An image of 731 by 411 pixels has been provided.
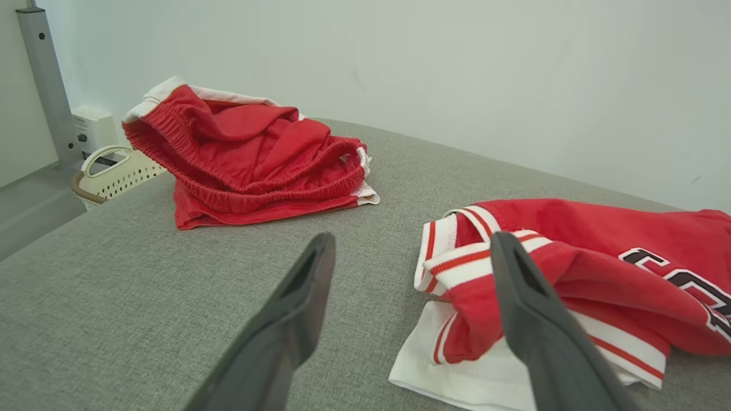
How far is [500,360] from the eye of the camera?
20.4 centimetres

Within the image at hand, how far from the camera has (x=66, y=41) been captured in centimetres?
80.9

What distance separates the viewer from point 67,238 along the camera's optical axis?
288 mm

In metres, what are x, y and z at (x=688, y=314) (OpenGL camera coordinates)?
(0.160, -0.055, -0.176)

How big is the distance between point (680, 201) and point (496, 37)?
378 mm

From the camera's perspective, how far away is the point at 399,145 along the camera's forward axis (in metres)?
0.45

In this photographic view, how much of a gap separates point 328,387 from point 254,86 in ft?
2.05

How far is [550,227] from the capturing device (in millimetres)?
237

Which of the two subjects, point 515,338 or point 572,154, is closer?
point 515,338

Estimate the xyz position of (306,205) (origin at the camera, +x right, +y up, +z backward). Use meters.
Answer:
(-0.044, 0.000, -0.304)

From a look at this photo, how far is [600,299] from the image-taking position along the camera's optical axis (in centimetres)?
19.3

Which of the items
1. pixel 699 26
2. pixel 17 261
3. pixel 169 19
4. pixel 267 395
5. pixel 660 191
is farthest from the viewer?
pixel 169 19

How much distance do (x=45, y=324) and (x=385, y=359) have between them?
187 mm

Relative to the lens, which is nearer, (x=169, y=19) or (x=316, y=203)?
(x=316, y=203)

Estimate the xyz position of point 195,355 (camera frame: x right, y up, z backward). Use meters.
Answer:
(-0.087, -0.077, -0.209)

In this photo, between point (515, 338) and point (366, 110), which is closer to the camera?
point (515, 338)

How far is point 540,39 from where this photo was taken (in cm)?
53.3

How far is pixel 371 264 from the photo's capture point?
0.862ft

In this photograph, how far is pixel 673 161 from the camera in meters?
0.53

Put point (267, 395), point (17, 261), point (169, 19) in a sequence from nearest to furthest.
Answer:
point (267, 395)
point (17, 261)
point (169, 19)

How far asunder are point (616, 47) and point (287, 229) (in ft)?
1.68

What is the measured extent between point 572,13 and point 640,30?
0.09 m

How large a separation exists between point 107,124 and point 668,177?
1043 millimetres
